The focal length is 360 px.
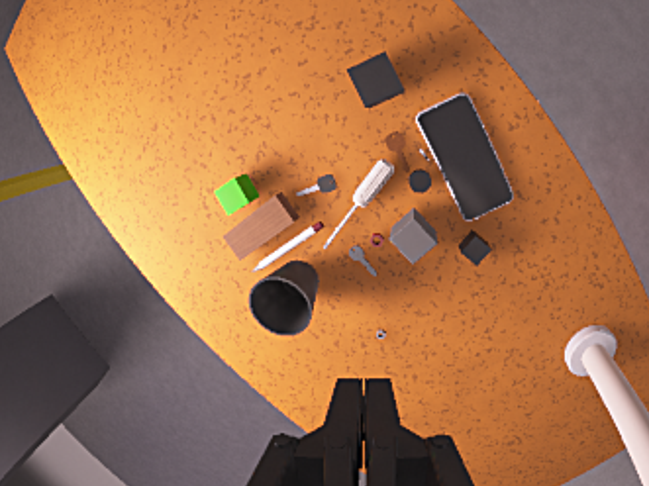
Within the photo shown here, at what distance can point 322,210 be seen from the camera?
0.47 metres

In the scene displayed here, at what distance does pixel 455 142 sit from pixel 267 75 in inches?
9.98

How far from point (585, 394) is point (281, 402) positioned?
1.813 ft

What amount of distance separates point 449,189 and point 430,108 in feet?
0.33

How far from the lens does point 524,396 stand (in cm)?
49.4

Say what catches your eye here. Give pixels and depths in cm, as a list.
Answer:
- cap (420,181): 40.8 cm
- phone (465,155): 39.4 cm
- screwdriver (367,189): 42.3 cm
- key (397,145): 41.5 cm
- cup (285,300): 50.2 cm
- cube (475,247): 40.8 cm

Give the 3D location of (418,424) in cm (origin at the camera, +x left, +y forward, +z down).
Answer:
(-15.8, 55.9, 32.2)

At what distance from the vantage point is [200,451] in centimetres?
228.5

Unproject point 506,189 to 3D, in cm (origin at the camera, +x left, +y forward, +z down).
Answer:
(-22.2, 39.3, -6.6)

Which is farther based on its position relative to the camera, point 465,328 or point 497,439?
point 497,439

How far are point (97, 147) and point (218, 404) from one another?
1891 millimetres

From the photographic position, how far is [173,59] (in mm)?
447

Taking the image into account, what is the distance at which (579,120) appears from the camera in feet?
3.45

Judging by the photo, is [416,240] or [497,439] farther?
[497,439]

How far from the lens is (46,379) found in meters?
1.75

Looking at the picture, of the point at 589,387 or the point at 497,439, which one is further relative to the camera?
the point at 497,439

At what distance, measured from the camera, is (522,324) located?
1.489 ft

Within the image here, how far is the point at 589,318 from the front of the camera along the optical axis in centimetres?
42.5
